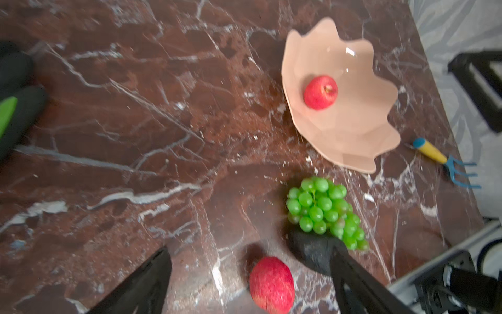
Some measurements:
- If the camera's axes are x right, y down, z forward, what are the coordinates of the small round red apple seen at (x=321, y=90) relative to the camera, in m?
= [0.118, -0.101, 0.291]
